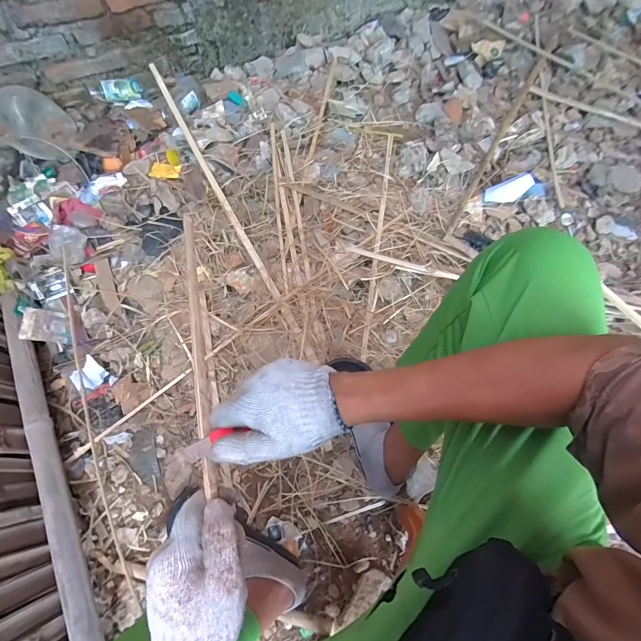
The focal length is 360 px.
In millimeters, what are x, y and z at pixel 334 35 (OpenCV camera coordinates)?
(50, -998, 1274)

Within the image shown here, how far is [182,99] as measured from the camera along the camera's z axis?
1.08m

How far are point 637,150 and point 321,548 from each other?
1.44 metres

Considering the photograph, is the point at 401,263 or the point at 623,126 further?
the point at 623,126

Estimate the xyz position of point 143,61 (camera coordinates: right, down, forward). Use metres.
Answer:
(-0.512, -0.747, 1.052)

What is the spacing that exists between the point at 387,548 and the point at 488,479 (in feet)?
1.36

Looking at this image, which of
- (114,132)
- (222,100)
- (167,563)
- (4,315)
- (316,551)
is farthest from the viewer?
(222,100)

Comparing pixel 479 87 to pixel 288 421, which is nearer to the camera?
pixel 288 421

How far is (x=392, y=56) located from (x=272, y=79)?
0.42 m

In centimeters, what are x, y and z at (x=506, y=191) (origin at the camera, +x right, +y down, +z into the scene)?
(50.7, -35.2, 99.1)

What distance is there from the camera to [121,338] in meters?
0.86

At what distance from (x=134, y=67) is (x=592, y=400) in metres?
1.34

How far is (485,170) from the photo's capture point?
1.06 metres

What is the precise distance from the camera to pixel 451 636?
23.3cm

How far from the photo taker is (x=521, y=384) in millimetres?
322

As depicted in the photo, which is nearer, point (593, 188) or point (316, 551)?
point (316, 551)

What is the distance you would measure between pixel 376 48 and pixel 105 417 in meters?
1.38

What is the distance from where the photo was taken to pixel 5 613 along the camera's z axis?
21.21 inches

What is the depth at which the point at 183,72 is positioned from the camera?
1117 mm

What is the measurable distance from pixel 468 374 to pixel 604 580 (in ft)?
0.54

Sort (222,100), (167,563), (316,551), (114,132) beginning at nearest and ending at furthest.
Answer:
(167,563)
(316,551)
(114,132)
(222,100)

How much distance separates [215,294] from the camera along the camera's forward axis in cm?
89.0

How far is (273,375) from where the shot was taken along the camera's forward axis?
1.251ft
